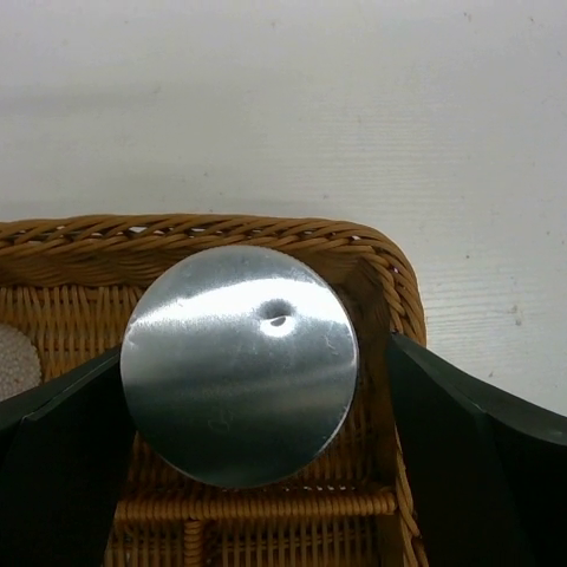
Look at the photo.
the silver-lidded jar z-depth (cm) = 11.0
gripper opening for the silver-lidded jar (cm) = 5.7
